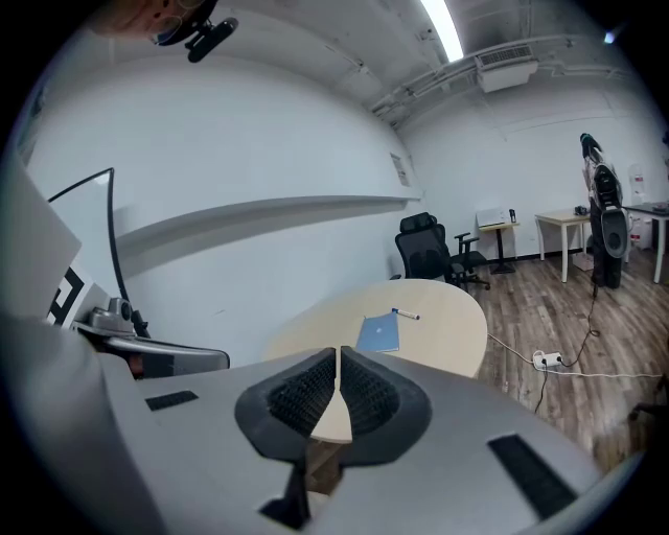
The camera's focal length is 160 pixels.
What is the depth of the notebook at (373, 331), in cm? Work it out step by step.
Physical size ≈ 15.2 cm
Opposite edges: (359, 333), (398, 330)
Size in the image = sqrt((398 - 359)^2 + (333 - 330)^2) = 39 px
Distance from the camera = focal length * physical size / size in the image = 160 * 15.2 / 39 = 62.4 cm
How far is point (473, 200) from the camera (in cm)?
220.5
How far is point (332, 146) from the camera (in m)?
1.251
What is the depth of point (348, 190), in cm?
130.8
